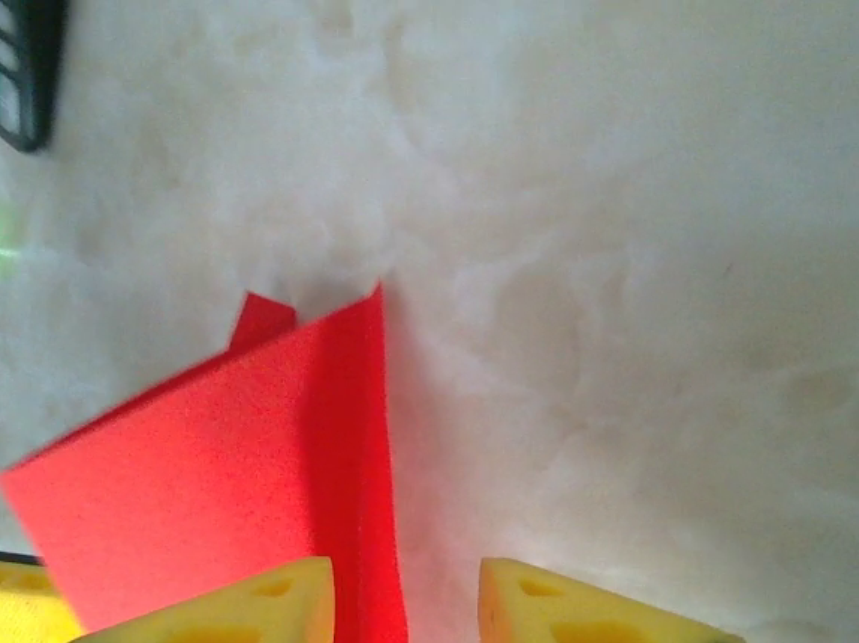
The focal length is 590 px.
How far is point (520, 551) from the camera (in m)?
0.12
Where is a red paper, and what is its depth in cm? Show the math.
Location: (246, 467)
Endpoints: (29, 529), (390, 502)
Size in the image = √((390 - 29)² + (529 - 502)²) = 362 px
Actual size ≈ 7.4 cm
Depth = focal length · actual size / size in the image = 590 · 7.4 / 362 = 12.1 cm
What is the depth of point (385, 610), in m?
0.14
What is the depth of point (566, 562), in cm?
11.8
